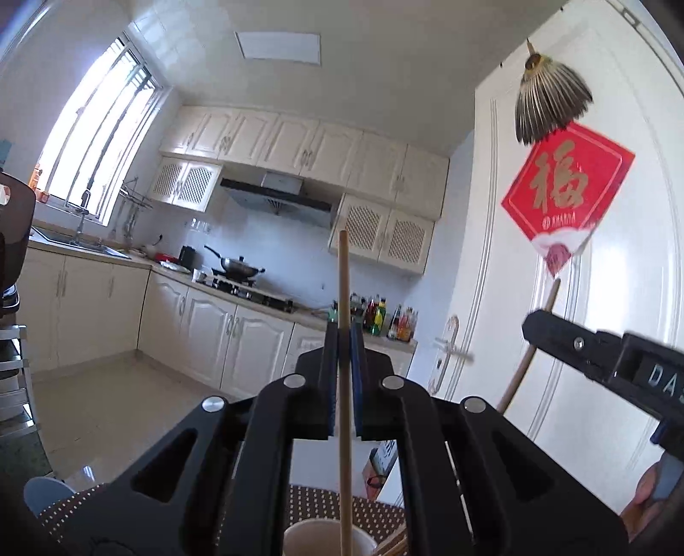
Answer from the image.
> Between pixel 362,154 and pixel 546,252, what's the distance in m?
1.71 m.
> Based on this photo, what's the distance between pixel 411,267 and pixel 372,37 in m?
1.59 m.
> In this picture, how far from the camera is pixel 411,267 in m?
1.96 m.
> Tell me how far into the scene pixel 246,252 sits, measured from the camera. Report lengths in m.
2.15 m.
